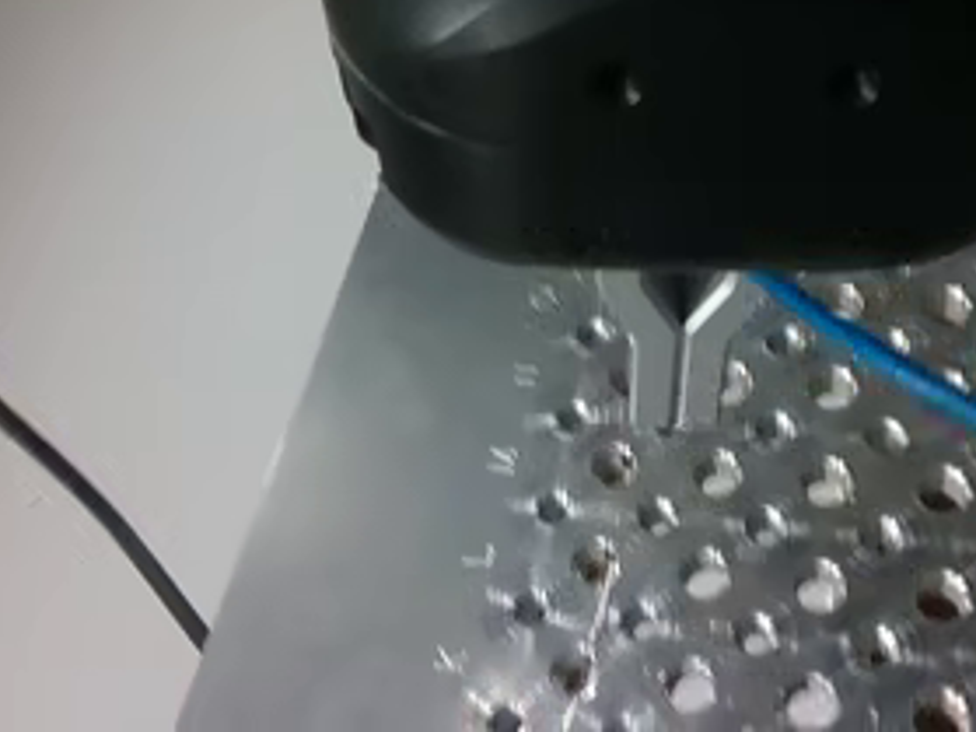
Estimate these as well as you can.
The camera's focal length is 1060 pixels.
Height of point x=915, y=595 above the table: 0.000 metres
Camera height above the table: 0.181 metres
